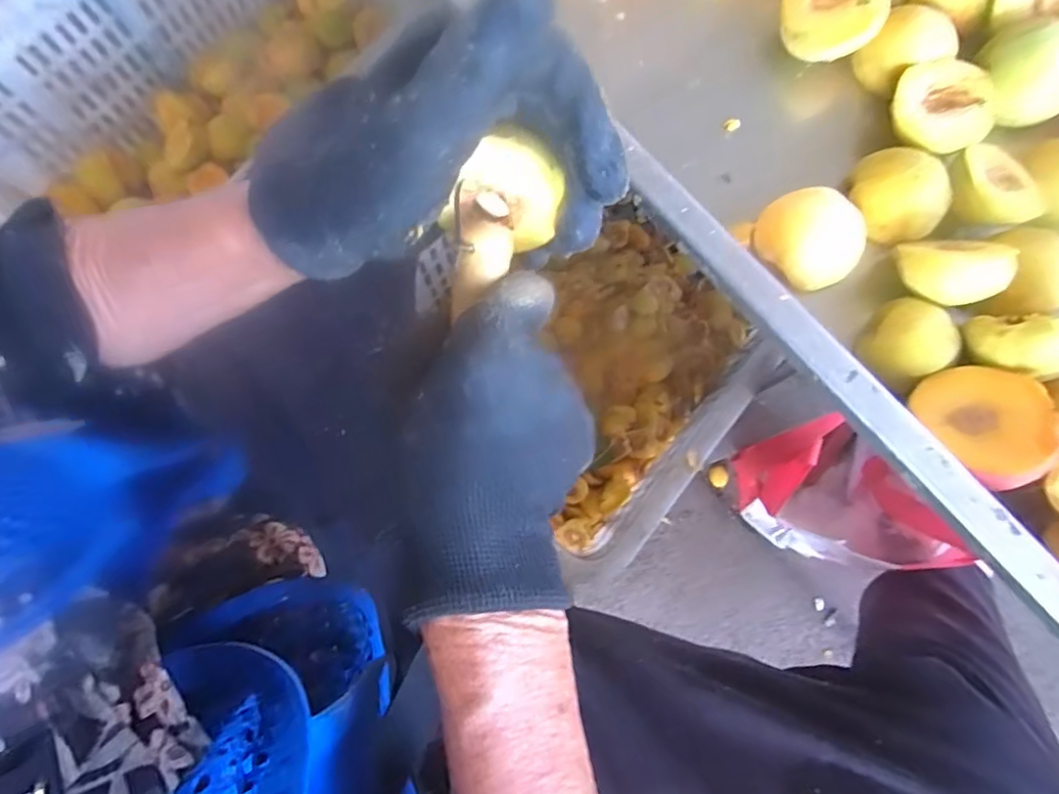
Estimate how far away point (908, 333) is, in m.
0.338
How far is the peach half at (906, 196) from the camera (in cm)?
36.5
